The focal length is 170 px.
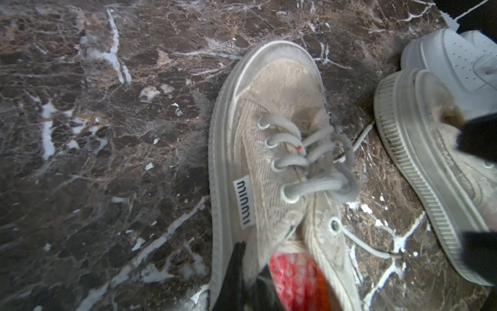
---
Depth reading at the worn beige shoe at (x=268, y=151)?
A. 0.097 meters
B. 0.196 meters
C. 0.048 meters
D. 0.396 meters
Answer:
A
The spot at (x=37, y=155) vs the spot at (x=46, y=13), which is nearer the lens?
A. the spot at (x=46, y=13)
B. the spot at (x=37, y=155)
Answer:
B
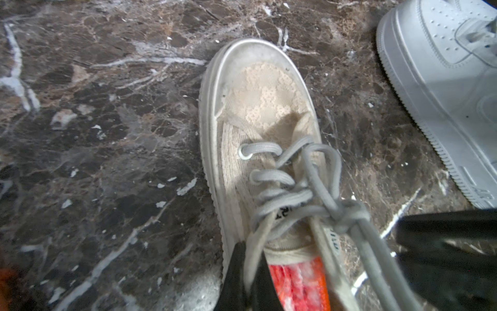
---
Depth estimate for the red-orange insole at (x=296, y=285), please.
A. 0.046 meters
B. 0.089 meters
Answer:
B
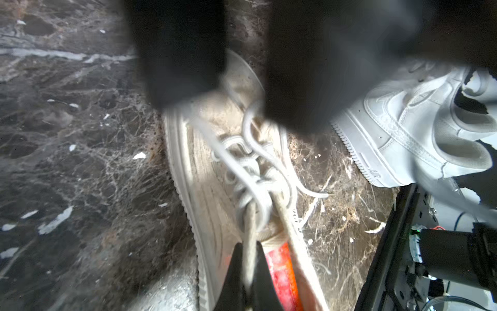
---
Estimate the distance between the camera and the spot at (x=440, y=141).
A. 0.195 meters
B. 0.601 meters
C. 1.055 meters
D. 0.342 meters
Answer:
A
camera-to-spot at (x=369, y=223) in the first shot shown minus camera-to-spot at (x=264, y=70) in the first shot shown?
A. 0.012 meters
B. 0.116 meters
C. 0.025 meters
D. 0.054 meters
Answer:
D
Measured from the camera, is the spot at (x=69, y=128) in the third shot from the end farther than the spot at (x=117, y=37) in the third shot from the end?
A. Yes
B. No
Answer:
B
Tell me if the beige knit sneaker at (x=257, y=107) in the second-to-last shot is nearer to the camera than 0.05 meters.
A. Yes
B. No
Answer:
B
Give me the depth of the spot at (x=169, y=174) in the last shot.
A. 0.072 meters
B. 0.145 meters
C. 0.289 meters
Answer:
B
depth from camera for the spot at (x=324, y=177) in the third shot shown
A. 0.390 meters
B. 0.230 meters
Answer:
B
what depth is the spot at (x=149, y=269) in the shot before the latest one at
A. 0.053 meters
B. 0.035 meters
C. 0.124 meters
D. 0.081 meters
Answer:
C
